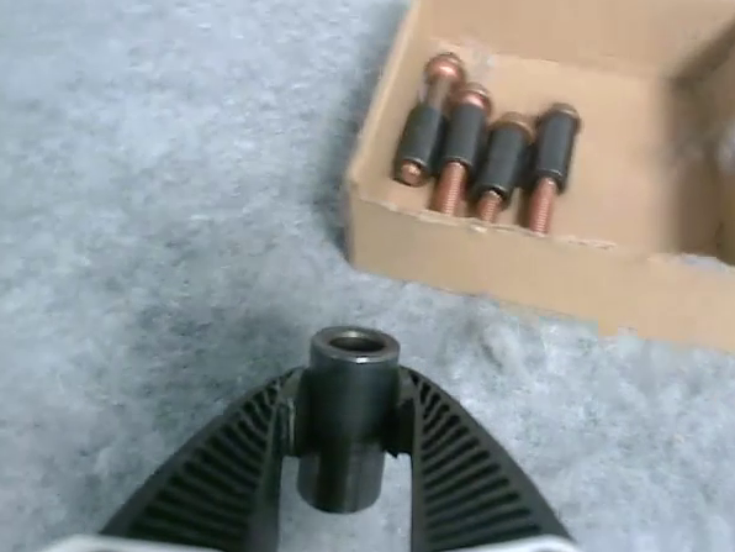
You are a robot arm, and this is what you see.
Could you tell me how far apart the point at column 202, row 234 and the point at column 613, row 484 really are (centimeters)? about 18.5 cm
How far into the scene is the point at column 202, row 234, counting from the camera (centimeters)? about 24.0 cm
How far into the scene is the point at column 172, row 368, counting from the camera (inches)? about 8.2 in
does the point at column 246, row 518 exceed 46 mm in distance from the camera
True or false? true
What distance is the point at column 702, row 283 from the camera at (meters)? about 0.168 m
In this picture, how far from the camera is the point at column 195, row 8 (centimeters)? about 32.6 cm
